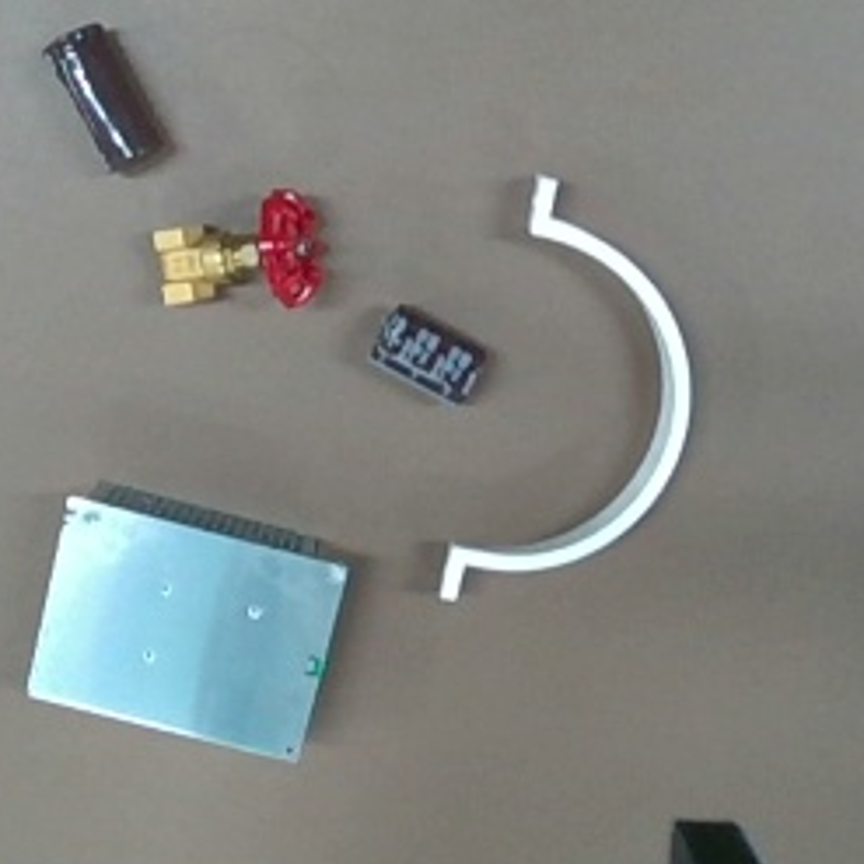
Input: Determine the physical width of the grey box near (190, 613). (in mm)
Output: About 129 mm
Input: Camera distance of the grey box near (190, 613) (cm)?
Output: About 61.6 cm
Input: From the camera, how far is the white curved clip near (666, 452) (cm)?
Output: About 61.3 cm
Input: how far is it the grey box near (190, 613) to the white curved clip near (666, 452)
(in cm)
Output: About 22.7 cm
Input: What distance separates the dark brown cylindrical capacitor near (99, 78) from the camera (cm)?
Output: About 59.3 cm
